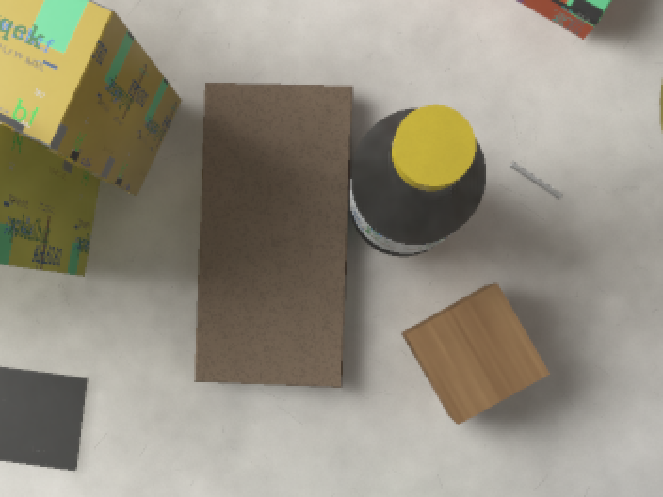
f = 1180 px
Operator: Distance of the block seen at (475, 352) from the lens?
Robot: About 0.61 metres
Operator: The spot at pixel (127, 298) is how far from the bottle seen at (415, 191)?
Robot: About 0.26 metres
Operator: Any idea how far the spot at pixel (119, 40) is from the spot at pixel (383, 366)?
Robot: About 0.26 metres
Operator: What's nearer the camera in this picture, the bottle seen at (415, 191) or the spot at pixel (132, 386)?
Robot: The bottle seen at (415, 191)
